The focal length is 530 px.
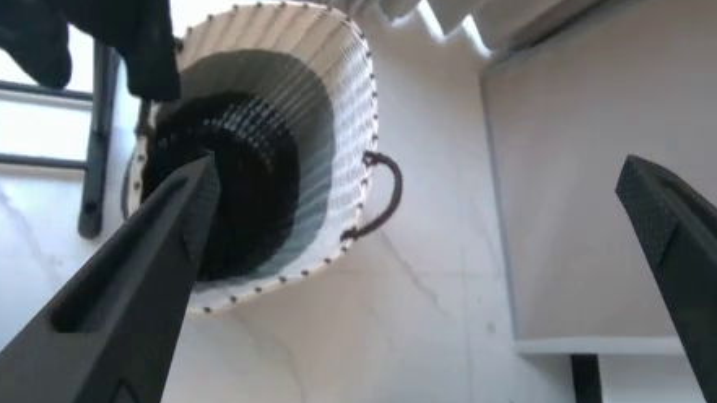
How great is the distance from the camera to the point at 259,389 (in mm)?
1048

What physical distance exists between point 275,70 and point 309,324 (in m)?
0.523

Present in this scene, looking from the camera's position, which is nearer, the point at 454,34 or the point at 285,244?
the point at 285,244

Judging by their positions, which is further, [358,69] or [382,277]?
[382,277]

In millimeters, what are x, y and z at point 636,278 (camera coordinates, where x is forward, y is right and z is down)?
(1093, 587, 163)

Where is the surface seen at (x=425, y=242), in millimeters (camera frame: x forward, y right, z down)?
(1275, 162, 99)

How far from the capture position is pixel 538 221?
1.300m

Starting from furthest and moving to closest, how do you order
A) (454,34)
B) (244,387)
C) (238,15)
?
(454,34)
(244,387)
(238,15)

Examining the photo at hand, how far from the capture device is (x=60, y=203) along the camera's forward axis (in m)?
0.957

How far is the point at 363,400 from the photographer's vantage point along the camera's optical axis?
1138 mm

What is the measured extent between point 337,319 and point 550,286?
523 millimetres

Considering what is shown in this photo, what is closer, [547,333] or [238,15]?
[238,15]

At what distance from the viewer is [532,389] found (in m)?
1.341

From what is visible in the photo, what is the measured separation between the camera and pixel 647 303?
42.20 inches

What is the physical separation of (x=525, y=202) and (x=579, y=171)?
164 mm

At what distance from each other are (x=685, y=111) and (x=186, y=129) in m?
1.000

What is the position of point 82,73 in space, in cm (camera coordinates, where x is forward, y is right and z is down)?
(99.7, -52.2, -24.2)

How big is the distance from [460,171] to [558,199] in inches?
9.95

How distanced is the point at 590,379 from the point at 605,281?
0.355 m

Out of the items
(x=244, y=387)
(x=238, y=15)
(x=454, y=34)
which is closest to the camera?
(x=238, y=15)

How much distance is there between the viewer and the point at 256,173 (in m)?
1.097

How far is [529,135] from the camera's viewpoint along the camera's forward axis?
1338 mm

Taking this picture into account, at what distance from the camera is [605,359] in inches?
51.77
